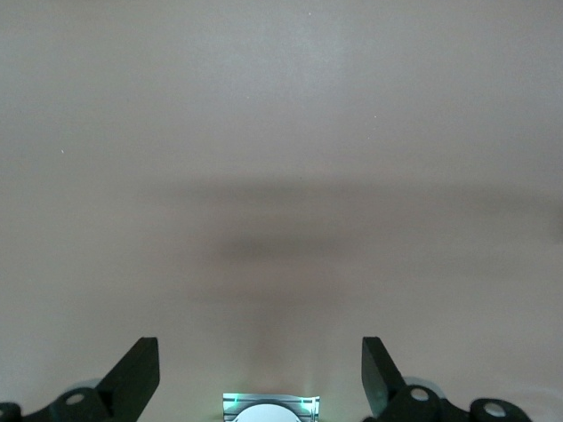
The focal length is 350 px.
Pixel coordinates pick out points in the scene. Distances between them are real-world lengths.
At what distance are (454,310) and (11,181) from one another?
79.3 centimetres

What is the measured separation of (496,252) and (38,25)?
2.600ft

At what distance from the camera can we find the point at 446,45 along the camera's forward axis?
0.486m

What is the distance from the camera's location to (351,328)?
0.640m

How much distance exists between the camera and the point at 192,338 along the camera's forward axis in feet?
2.137

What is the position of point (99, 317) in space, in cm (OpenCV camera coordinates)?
(-34.1, 20.0, 63.9)

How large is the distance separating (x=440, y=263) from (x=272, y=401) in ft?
1.426

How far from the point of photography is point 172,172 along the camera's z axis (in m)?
0.550

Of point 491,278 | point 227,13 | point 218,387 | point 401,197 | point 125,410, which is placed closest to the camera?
point 125,410

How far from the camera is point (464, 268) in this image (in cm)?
59.8

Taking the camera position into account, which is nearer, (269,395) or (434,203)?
(434,203)

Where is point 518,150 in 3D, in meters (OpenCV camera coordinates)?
(0.370, -0.094, 0.532)

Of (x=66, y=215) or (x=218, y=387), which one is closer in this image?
(x=66, y=215)

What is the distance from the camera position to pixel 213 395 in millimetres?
698

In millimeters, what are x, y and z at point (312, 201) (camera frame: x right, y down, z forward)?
(51, -16, 562)

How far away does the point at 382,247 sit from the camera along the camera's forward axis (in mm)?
587

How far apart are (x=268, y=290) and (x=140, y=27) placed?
0.457m

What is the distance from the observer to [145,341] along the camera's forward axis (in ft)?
0.474

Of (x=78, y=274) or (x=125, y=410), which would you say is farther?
(x=78, y=274)

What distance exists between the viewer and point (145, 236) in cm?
58.6

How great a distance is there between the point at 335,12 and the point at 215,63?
0.596ft

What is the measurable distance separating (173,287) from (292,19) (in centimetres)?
47.5

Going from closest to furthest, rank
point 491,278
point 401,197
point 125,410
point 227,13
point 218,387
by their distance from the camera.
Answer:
point 125,410 → point 227,13 → point 401,197 → point 491,278 → point 218,387
